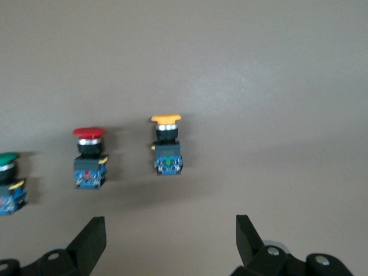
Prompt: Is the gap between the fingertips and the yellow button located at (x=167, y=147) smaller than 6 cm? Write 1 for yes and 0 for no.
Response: 0

